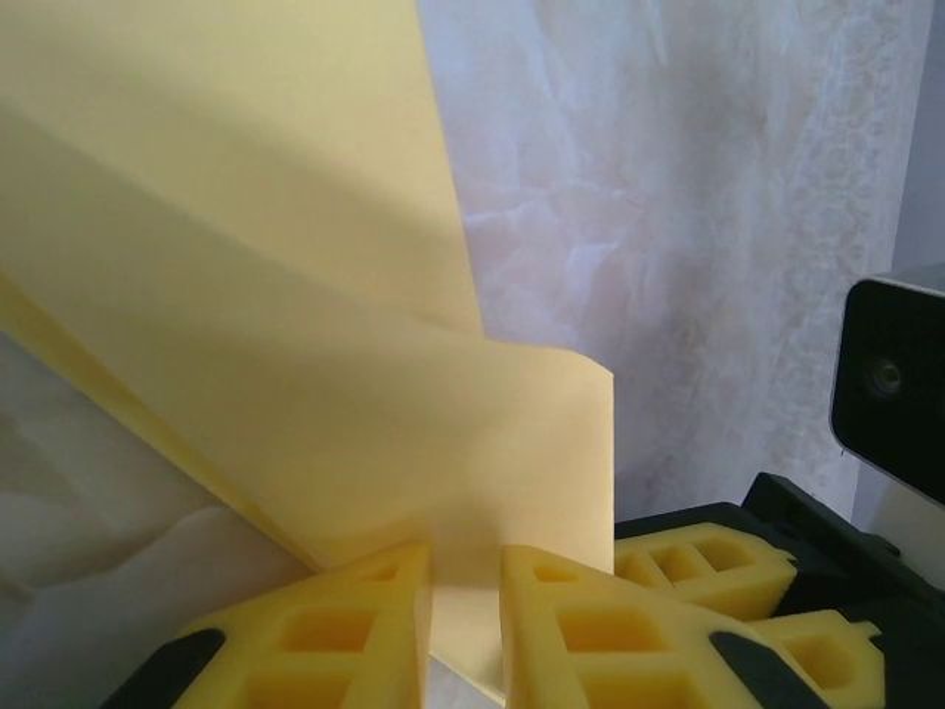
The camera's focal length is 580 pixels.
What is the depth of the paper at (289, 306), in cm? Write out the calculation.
Real span: about 6.3 cm
Edge pixels: (176, 454), (438, 113)
Span in the image = sqrt((438 - 176)^2 + (454 - 113)^2) = 430 px
Depth = focal length * real span / span in the image = 580 * 6.3 / 430 = 8.5 cm
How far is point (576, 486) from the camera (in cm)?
11.8
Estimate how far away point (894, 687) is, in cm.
8.4
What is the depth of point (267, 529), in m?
0.08
